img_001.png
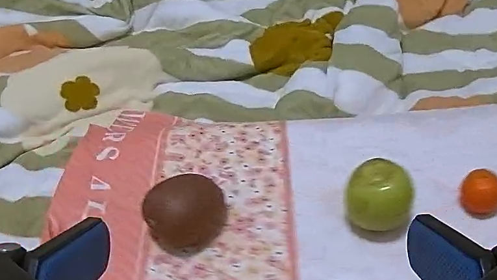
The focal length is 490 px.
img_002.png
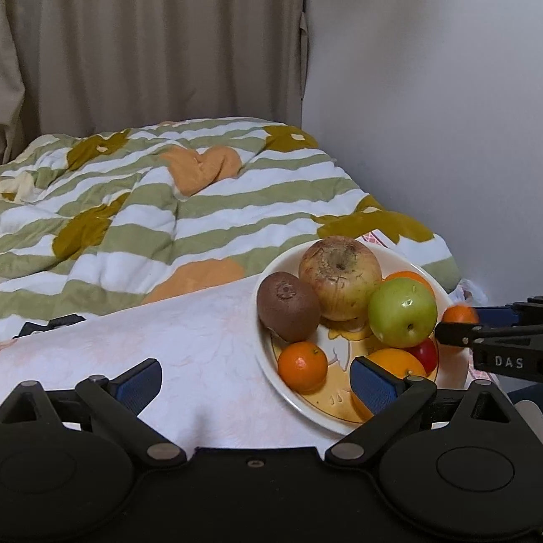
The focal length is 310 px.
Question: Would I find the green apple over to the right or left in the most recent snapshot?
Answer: right

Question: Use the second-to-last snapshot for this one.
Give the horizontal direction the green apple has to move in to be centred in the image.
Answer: left

